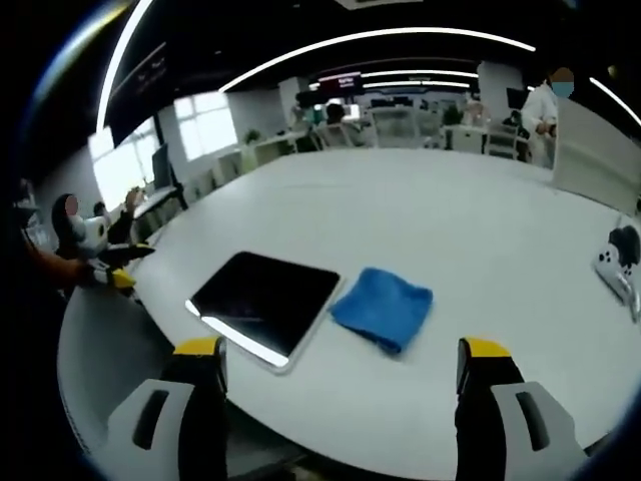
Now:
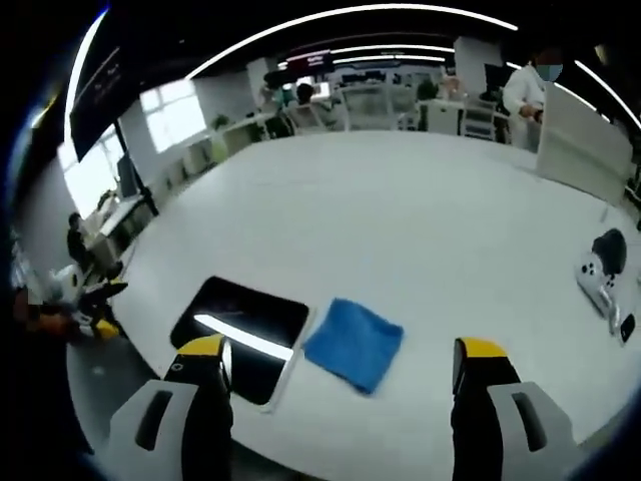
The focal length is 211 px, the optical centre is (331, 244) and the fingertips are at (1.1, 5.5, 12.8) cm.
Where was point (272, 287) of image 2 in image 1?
[302, 261]
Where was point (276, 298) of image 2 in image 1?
[306, 267]
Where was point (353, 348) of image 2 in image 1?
[382, 310]
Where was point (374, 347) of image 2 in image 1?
[403, 309]
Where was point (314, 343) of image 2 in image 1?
[343, 306]
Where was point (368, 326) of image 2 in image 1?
[397, 290]
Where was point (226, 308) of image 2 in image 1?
[252, 278]
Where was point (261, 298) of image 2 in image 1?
[290, 268]
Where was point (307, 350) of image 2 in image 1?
[335, 312]
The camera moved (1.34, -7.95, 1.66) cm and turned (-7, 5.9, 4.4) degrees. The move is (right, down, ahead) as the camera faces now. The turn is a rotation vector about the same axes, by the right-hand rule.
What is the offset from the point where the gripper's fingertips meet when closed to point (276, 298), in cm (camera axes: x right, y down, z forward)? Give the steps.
Same point in image 1: (306, 267)
Lens distortion: small
Without the rotation = (306, 267) rotated by (7, -5.9, -4.4) degrees = (285, 244)
Shift in y = 244 − 298 = -54 px
Pixels from centre = 244 − 244 = 0 px
Depth = (focal length × move down − pixels from centre × move ahead) / shift = (211 × (-7.95) − 0 × 1.66) / (-54) = (-1677.45 − 0) / (-54) = -1677.45 / (-54) = 31.1 cm
Right of the camera ≈ -8.4 cm
Down from the camera ≈ 8.3 cm
From the fingertips = (right, down, depth) − fingertips = (-8.4, 8.3, 31.1) − (1.1, 5.5, 12.8) = (-9.5, 2.8, 18.3) cm
If I closed now, would that point be between the fingertips? no
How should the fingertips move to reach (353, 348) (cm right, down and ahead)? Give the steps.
Same point in image 1: (382, 310)
Lens distortion: too large to triangulate
Depth by eye ≈ 22.7 cm
Right of the camera ≈ 2.5 cm
Down from the camera ≈ 12.2 cm
From the fingertips = (right, down, depth) − fingertips = (2.5, 12.2, 22.7) − (1.1, 5.5, 12.8) = (1.4, 6.7, 9.9) cm
If I closed now, would that point be between the fingertips? no
